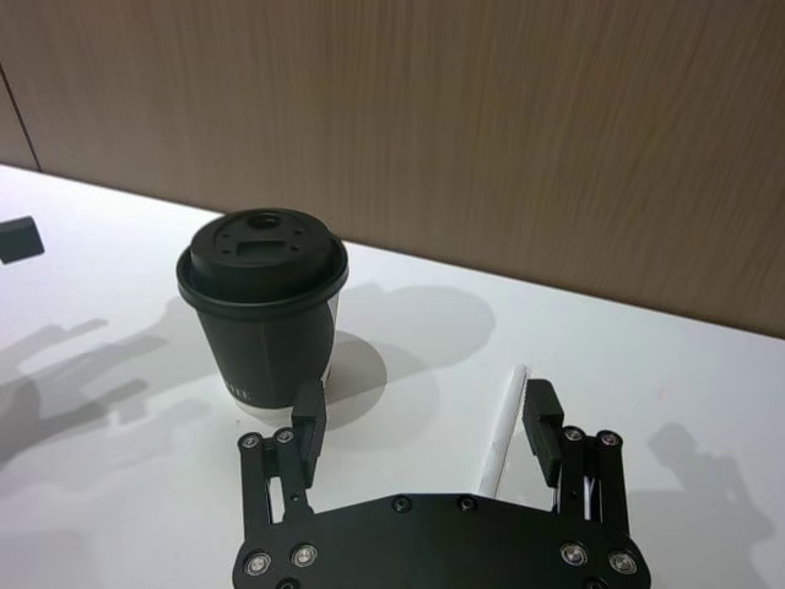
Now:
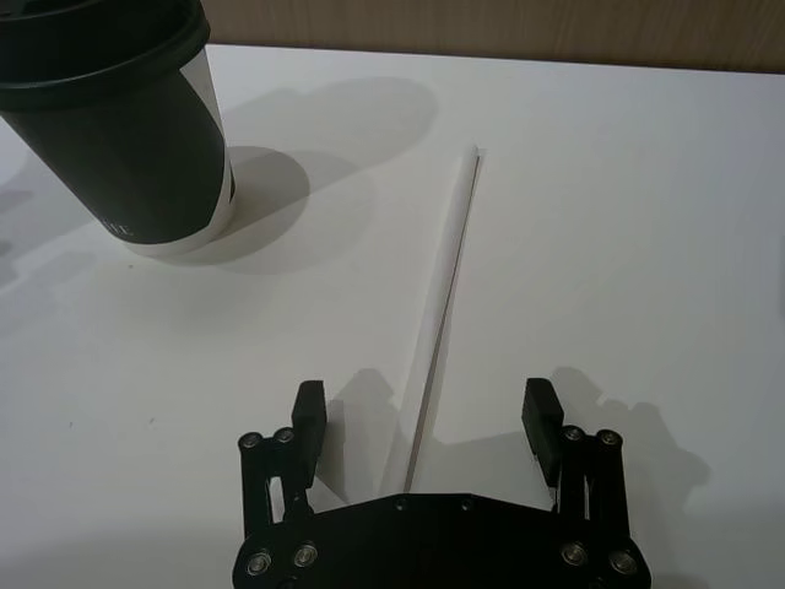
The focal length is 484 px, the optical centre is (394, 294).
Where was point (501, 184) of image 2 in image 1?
hidden
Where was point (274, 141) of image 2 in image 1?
[361, 330]
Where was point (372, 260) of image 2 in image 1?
[433, 452]
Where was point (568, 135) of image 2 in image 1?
[601, 364]
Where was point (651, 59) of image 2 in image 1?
[673, 307]
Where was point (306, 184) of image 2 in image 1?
[384, 374]
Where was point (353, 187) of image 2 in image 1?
[422, 382]
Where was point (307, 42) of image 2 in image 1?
[394, 247]
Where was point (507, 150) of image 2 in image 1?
[550, 370]
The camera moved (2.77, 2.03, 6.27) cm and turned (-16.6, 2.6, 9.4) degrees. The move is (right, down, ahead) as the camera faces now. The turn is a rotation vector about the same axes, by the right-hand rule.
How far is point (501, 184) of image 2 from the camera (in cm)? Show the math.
Same point in image 1: hidden, so can't triangulate
Depth ≈ 25.9 cm
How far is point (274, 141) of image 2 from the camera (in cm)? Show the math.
Same point in image 1: (361, 330)
Lens distortion: small
Corrected for the turn = (361, 330) rotated by (16.6, -2.6, -9.4) degrees = (333, 196)
Parallax in x = 333 - 274 = 59 px
Pixels from centre = 333 - 394 = -61 px
Depth = (focal length × move right - pixels from centre × move ahead) / parallax = (484 × 2.77 - (-61) × 6.27) / 59 = (1340.68 - (-382.47)) / 59 = 1723.15 / 59 = 29.2 cm
